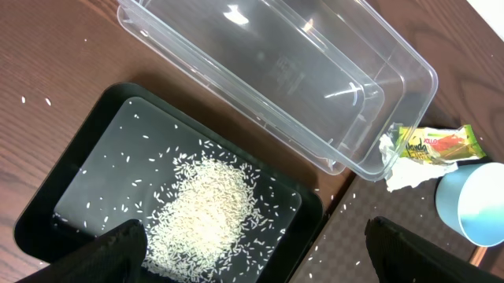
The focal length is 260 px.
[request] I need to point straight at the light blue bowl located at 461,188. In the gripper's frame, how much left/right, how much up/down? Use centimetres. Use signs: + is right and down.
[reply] +28.5, +13.8
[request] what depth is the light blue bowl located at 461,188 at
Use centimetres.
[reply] 34.8
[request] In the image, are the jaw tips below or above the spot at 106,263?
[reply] above
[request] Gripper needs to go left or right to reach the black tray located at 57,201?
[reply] left
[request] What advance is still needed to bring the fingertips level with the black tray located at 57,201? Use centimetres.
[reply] 14.1
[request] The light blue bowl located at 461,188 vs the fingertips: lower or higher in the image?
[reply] higher
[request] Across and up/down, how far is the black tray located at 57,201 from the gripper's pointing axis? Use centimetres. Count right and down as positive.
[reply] -20.7, +10.2
